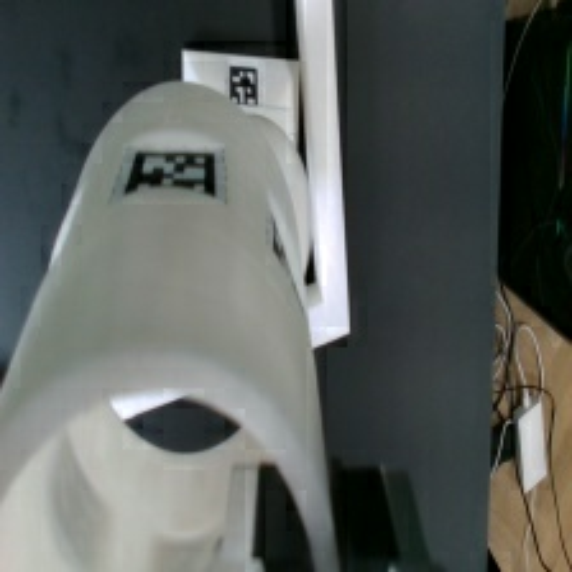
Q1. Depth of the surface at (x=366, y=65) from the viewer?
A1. It's about 321 millimetres away.

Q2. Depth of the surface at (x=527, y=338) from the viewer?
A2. It's about 1148 millimetres away.

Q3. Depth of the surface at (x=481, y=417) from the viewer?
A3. It's about 396 millimetres away.

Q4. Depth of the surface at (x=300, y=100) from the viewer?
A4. It's about 312 millimetres away.

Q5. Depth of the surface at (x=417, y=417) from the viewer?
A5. It's about 384 millimetres away.

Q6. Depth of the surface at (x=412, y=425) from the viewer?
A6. It's about 385 millimetres away.

